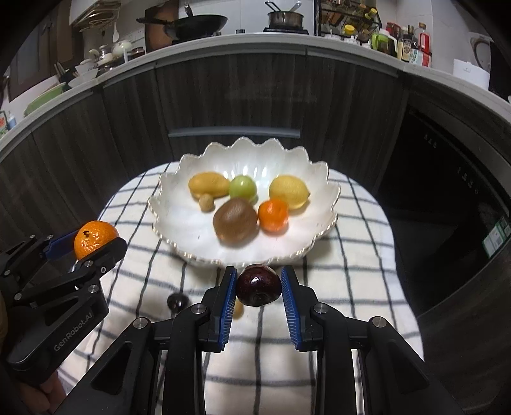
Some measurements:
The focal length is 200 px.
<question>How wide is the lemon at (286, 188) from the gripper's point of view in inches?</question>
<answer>approx. 1.7 inches</answer>
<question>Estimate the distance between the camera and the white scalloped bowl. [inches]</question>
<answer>approx. 11.8 inches</answer>
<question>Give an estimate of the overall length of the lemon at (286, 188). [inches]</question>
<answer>approx. 2.4 inches</answer>
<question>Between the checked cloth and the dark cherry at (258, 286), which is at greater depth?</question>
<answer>the checked cloth</answer>
